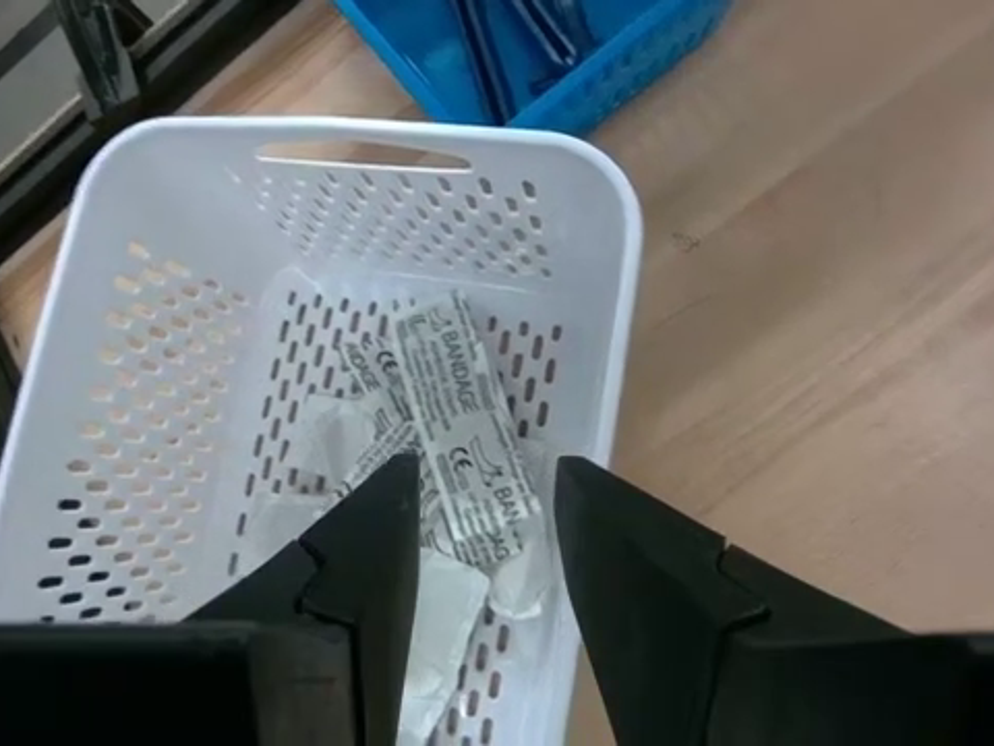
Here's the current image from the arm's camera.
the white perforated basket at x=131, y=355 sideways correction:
Left by 99 millimetres.
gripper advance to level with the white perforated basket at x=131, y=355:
95 millimetres.
